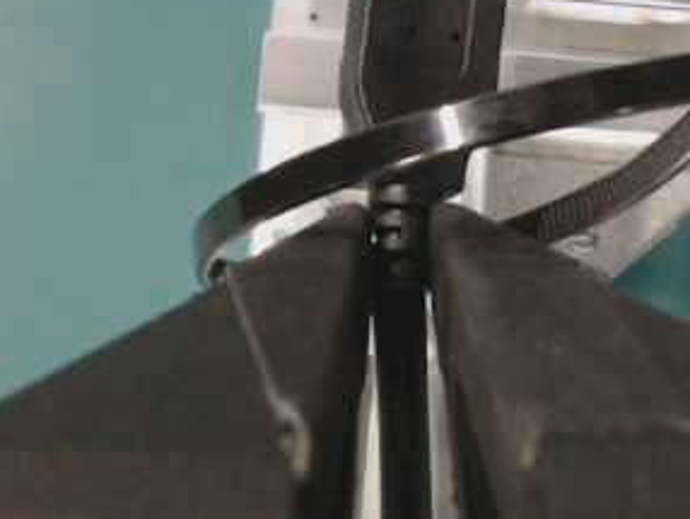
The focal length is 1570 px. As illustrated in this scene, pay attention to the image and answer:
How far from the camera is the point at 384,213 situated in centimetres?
15.9

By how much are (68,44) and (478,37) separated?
0.08 metres

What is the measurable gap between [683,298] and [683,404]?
130mm

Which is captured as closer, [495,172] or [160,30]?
[495,172]

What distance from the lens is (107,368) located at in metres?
0.10

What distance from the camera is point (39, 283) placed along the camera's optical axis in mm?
216

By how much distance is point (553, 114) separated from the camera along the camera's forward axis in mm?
154

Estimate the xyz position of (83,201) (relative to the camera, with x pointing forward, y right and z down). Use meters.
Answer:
(0.218, -0.036, -0.008)

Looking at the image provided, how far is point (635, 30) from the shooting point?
0.20 meters

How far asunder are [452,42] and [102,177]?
0.07 meters

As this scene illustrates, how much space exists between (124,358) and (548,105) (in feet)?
0.23

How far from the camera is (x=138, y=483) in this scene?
7.7 cm

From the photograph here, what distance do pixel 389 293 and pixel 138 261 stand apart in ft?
0.22

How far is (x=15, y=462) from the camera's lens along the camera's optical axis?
0.08 metres

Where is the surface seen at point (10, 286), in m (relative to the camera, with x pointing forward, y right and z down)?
(0.215, -0.046, 0.004)

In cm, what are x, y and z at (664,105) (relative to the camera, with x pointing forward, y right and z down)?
(13.4, 2.7, -1.3)

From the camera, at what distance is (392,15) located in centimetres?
16.1

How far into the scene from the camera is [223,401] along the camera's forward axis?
0.09 m
